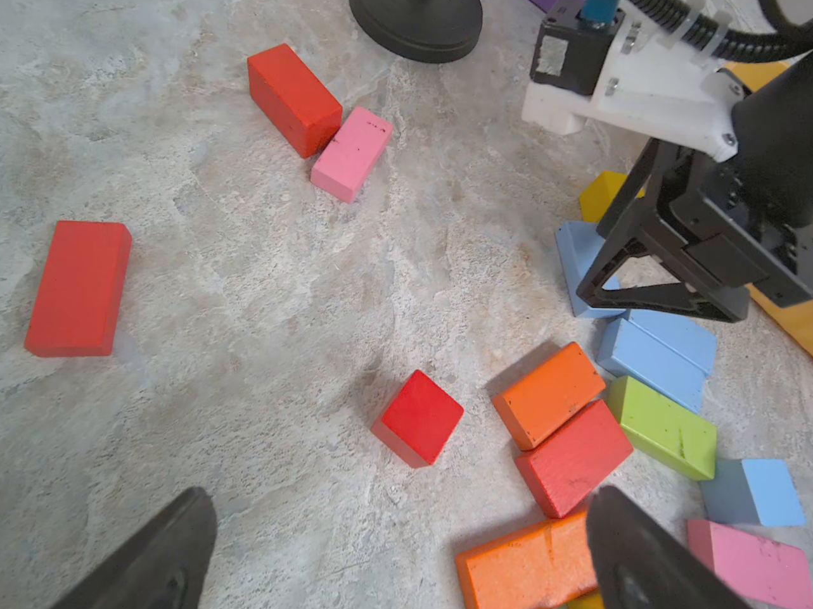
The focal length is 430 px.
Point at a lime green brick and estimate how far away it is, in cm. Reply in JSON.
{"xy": [668, 432], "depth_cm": 23.0}
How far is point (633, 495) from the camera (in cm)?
22.6
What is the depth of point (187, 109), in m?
0.260
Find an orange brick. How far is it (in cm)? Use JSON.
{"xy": [563, 385], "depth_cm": 22.6}
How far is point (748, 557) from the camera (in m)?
0.214
